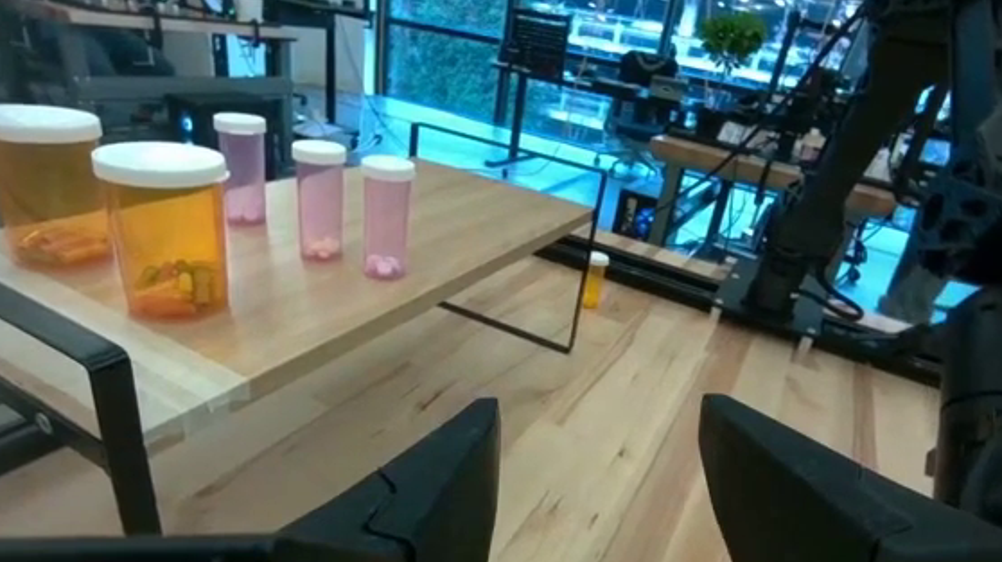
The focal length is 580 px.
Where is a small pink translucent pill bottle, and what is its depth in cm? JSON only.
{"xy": [390, 171], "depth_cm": 29.2}
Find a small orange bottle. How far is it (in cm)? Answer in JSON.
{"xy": [164, 178], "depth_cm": 21.8}
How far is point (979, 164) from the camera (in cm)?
25.7
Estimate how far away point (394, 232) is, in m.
0.31
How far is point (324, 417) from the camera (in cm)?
43.1
